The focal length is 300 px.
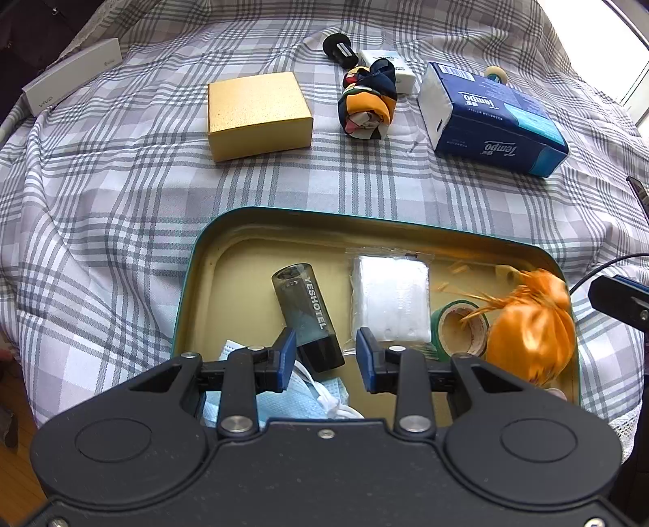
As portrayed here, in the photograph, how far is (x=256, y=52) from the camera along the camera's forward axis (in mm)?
337

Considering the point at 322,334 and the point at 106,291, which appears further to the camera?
the point at 106,291

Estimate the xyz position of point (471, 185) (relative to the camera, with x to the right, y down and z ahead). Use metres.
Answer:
(0.139, -0.077, 0.263)

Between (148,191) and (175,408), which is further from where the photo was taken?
(148,191)

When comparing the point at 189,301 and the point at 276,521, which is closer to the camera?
the point at 276,521

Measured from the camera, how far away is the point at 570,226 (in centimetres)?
26.0

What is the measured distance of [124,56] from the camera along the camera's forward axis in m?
0.339

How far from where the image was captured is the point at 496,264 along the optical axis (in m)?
0.234

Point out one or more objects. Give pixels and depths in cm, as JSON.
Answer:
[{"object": "tin", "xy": [211, 251], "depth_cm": 20.5}]

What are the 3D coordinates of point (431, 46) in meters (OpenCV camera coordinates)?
(0.179, -0.375, 0.399)

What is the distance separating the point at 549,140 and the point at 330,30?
0.360 metres

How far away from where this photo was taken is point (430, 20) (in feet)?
1.339

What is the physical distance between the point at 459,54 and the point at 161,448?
24.80 inches

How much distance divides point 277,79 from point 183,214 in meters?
0.156

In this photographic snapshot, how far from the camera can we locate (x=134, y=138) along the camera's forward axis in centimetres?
24.7

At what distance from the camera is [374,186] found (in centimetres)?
24.7

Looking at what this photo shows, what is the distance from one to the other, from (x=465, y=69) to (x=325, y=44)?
0.757 ft

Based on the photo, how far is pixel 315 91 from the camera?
0.299 meters
